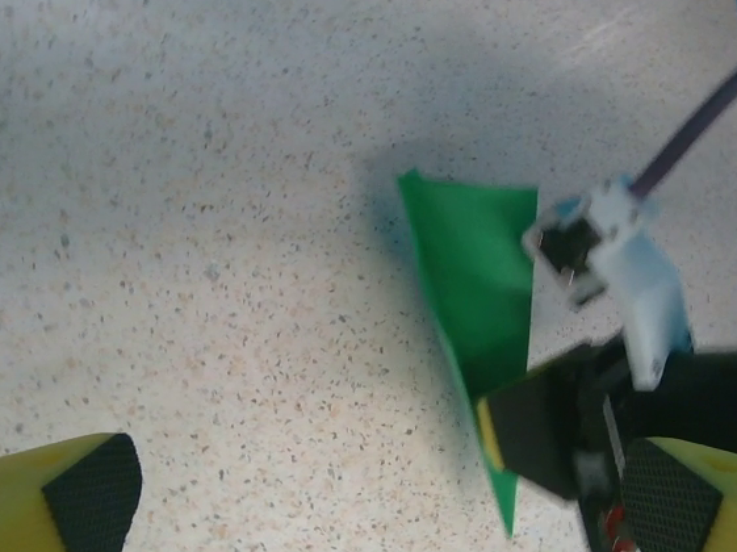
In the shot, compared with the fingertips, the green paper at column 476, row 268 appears higher.
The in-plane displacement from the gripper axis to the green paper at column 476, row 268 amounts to 48 millimeters right and 43 millimeters down.
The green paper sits 260 millimeters from the camera.
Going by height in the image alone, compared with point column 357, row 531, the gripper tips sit higher.
